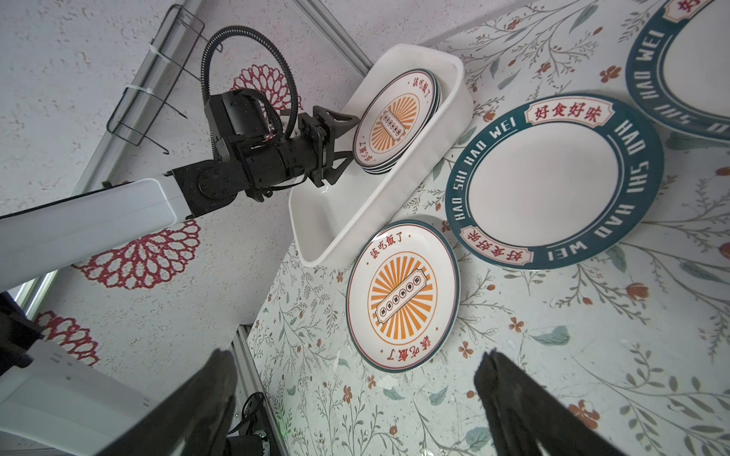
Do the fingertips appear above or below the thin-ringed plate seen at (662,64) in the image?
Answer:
below
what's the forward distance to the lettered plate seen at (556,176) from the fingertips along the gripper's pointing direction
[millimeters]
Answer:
about 179 mm
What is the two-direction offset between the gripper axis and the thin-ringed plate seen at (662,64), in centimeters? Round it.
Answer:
right by 26 cm and up by 10 cm
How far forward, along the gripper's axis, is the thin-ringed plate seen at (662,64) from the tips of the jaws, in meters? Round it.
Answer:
about 0.19 m
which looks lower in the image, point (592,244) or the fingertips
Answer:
the fingertips
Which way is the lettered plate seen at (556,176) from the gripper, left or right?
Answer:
right
